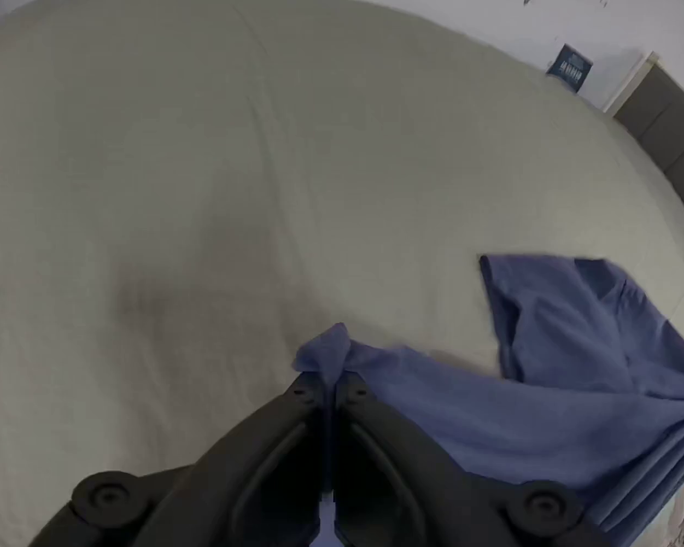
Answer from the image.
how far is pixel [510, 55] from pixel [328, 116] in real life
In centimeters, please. I'd say 77.2 cm.
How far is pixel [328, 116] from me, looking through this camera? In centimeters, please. The depth is 26.4 cm.
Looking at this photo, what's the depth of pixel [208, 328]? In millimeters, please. Depth: 159 mm.
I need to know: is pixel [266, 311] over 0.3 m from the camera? Nope
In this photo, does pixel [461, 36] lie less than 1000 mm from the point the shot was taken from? Yep
